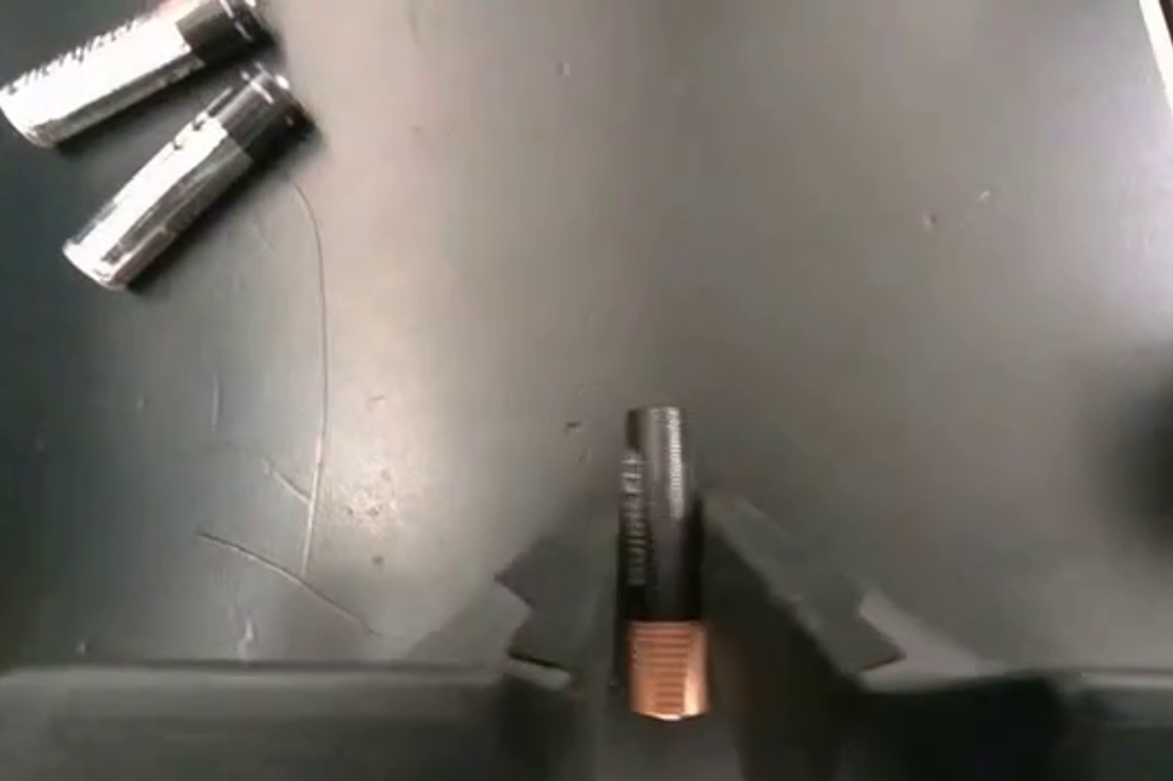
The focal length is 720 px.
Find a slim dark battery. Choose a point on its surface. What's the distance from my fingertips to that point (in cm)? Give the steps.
Where the fingertips would meet: pixel (656, 534), depth: about 11.0 cm
Slim dark battery: pixel (659, 526), depth: about 9.9 cm
Forward = object depth - fingertip depth = 9.9 - 11.0 = -1.1 cm
Right of the fingertips: about 0.0 cm
Down from the fingertips: about -0.3 cm
Distance = sqrt(forward^2 + right^2 + down^2) = sqrt((-1.1)^2 + 0.0^2 + (-0.3)^2) = 1.1 cm
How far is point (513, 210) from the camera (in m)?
0.110
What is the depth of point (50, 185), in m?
0.113
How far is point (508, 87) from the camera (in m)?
0.112
